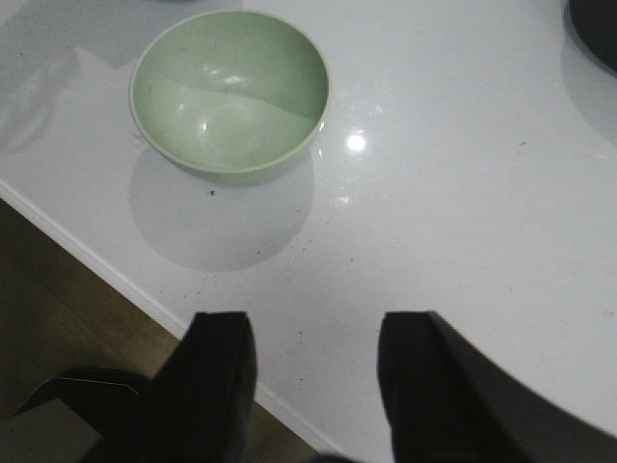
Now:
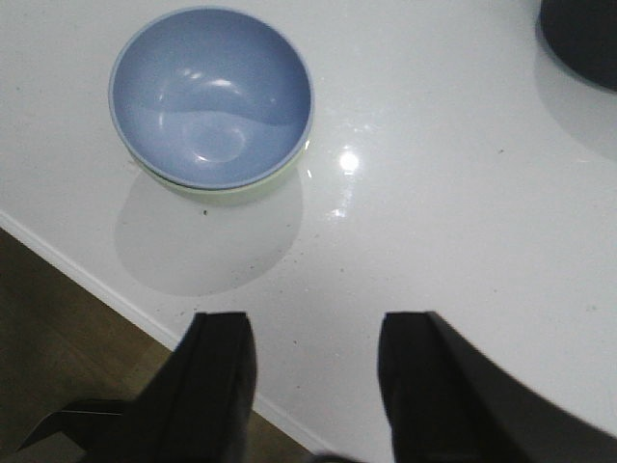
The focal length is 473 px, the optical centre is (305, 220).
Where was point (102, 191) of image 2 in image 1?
[106, 165]
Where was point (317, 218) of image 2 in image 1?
[328, 205]
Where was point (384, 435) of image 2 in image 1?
[384, 433]
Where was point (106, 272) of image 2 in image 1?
[108, 250]
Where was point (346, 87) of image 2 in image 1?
[364, 68]
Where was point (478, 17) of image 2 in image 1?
[506, 0]
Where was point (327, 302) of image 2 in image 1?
[334, 292]
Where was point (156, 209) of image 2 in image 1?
[162, 187]
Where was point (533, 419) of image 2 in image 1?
on the gripper
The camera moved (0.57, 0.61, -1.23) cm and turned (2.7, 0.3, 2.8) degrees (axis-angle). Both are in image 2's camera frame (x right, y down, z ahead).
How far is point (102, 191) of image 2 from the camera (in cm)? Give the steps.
Match in image 1: (106, 165)
Lens distortion: small
Corrected for the turn = (106, 165) rotated by (-2.7, -0.3, -2.8) degrees = (102, 197)
Shift in y = 197 − 191 = 6 px, too small to triangulate
Depth by eye ≈ 37.0 cm
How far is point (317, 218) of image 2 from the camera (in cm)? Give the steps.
Match in image 1: (328, 205)
Lens distortion: small
Corrected for the turn = (328, 205) rotated by (-2.7, -0.3, -2.8) degrees = (325, 226)
Shift in x = 325 − 317 = 8 px, too small to triangulate
Depth by eye ≈ 36.3 cm
